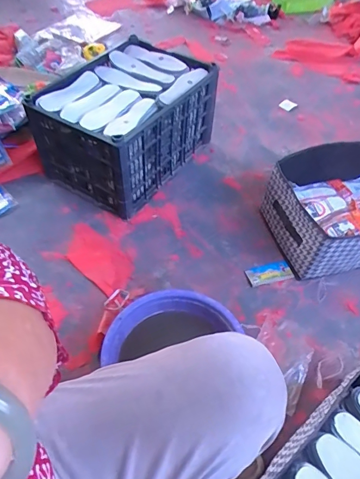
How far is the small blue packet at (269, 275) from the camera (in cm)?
103.5
